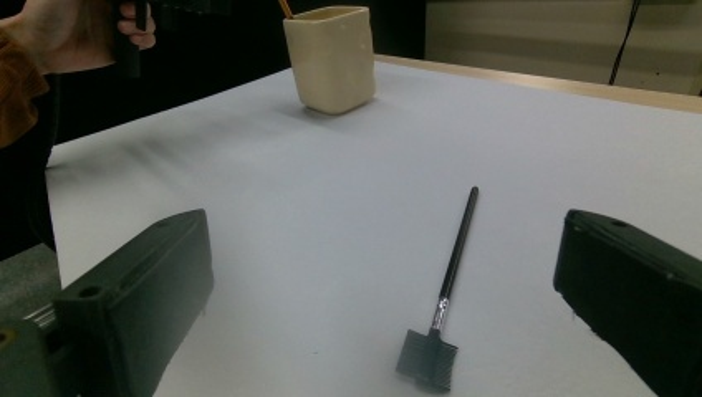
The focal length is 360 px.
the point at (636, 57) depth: 46.5 inches
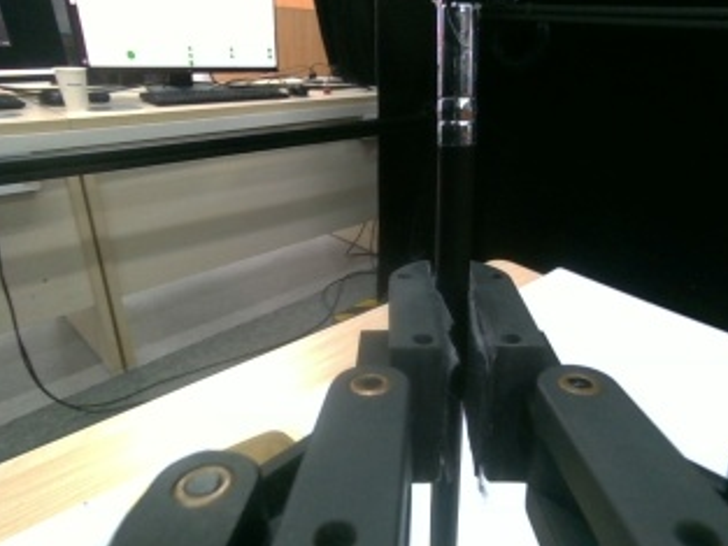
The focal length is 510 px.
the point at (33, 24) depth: 56.6 inches
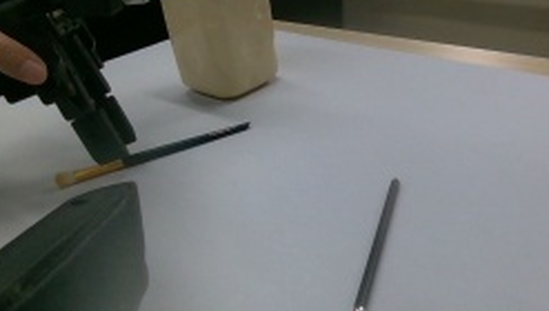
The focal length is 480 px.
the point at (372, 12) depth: 68.1 inches
